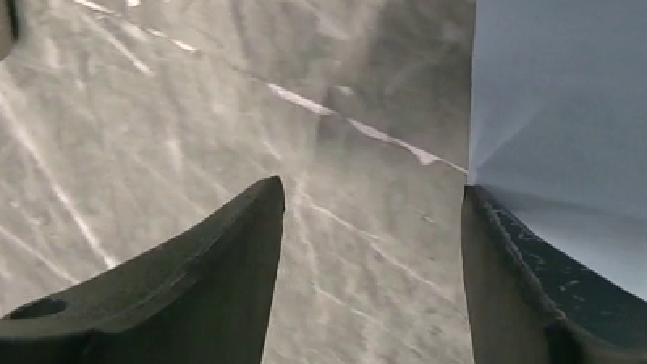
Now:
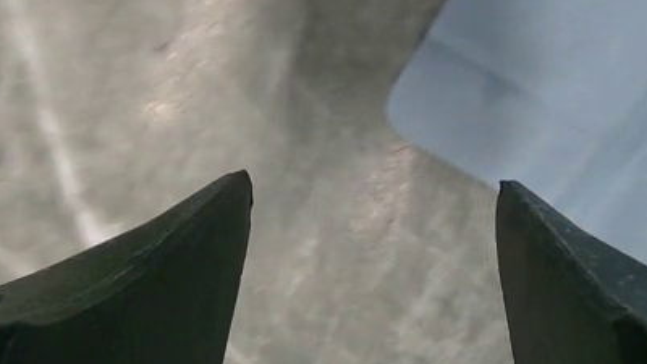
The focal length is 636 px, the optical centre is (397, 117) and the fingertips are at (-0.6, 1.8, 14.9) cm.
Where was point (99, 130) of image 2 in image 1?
[90, 201]
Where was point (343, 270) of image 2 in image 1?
[293, 320]
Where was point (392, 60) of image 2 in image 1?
[253, 147]
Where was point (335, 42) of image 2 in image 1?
[205, 133]
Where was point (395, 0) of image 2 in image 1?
[233, 94]
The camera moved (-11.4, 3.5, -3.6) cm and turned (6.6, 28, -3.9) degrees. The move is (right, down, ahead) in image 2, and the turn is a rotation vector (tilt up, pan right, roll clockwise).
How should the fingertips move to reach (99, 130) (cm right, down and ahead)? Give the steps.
Match in image 1: (90, 201)
Lens distortion: small
Corrected for the turn = (90, 201) rotated by (-6.6, -28, 3.9) degrees = (-505, 297)
Parallax in x = -505 - 99 = -604 px
Pixels from centre = -505 - 397 = -902 px
Depth = (focal length · move right - pixels from centre · move ahead) / parallax = (636 · (-11.4) - (-902) · (-3.6)) / (-604) = (-7250.4 - 3247.2) / (-604) = -10497.6 / (-604) = 17.4 cm
Right of the camera = (x - centre x) · depth / focal length = (99 - 397) · 17.4 / 636 = -8.2 cm
Down from the camera = (y - centre y) · depth / focal length = (130 - 117) · 17.4 / 636 = 0.4 cm
Offset = (right, down, depth) - fingertips = (-8.2, 0.4, 17.4) - (-0.6, 1.8, 14.9) = (-7.6, -1.4, 2.5) cm
Between the fingers? no
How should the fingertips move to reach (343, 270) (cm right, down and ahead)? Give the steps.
Match in image 1: (293, 320)
Lens distortion: small
Corrected for the turn = (293, 320) rotated by (-6.6, -28, 3.9) degrees = (-128, 448)
Parallax in x = -128 - 343 = -471 px
Pixels from centre = -128 - 397 = -525 px
Depth = (focal length · move right - pixels from centre · move ahead) / parallax = (636 · (-11.4) - (-525) · (-3.6)) / (-471) = (-7250.4 - 1890) / (-471) = -9140.4 / (-471) = 19.4 cm
Right of the camera = (x - centre x) · depth / focal length = (343 - 397) · 19.4 / 636 = -1.6 cm
Down from the camera = (y - centre y) · depth / focal length = (270 - 117) · 19.4 / 636 = 4.7 cm
Offset = (right, down, depth) - fingertips = (-1.6, 4.7, 19.4) - (-0.6, 1.8, 14.9) = (-1.0, 2.9, 4.5) cm
Between the fingers? no
